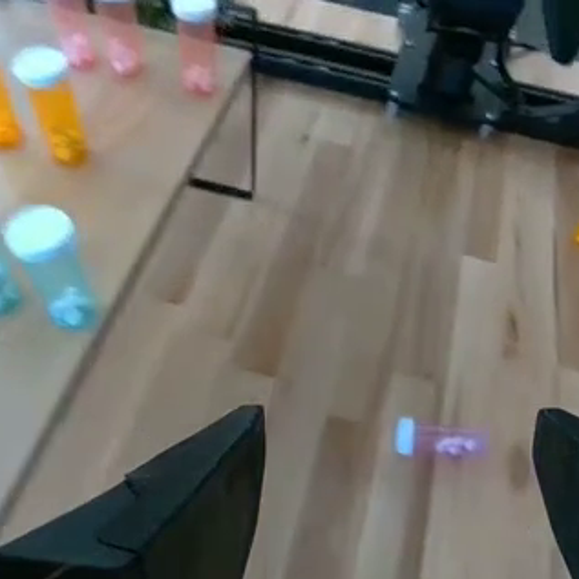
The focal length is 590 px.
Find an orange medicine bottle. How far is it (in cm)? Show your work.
Pixel: (39, 63)
Edges: (35, 114), (74, 96)
Span in the image = √((74 - 35)² + (114 - 96)²) = 43 px
Actual span ≈ 2.4 cm
Depth = focal length × actual span / span in the image = 590 × 2.4 / 43 = 32.9 cm
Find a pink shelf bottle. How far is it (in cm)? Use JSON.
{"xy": [81, 46], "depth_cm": 39.9}
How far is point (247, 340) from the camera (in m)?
0.474
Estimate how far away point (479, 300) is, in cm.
52.8
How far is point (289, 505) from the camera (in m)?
0.405
